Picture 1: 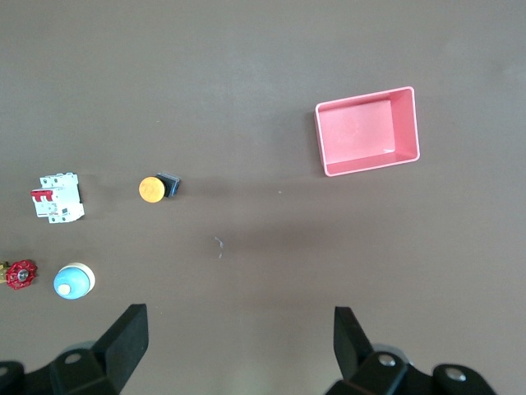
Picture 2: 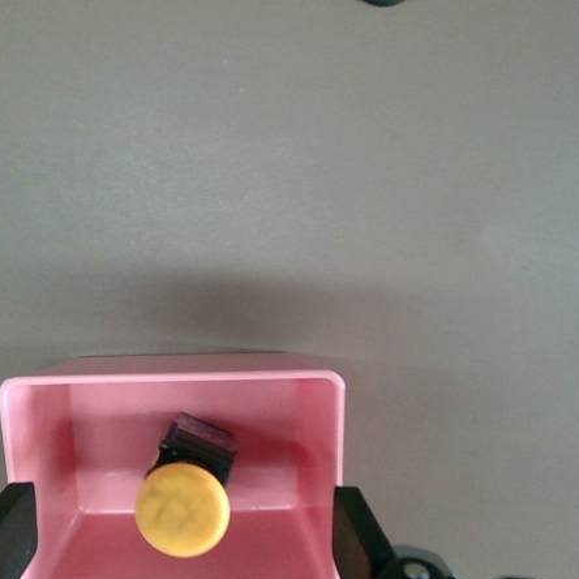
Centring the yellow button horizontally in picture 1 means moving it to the right.
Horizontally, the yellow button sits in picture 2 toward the left.
